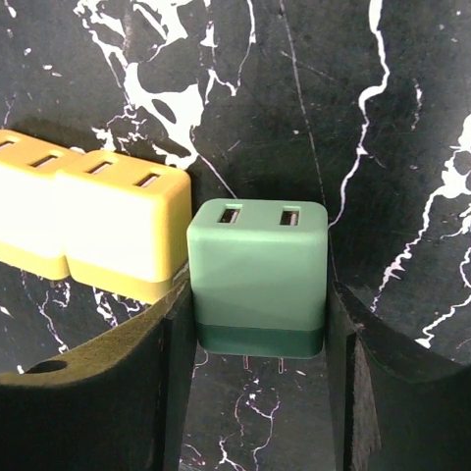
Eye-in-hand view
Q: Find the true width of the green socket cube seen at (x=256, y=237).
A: About 4.0 centimeters
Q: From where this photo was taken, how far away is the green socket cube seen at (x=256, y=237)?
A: About 11.8 centimeters
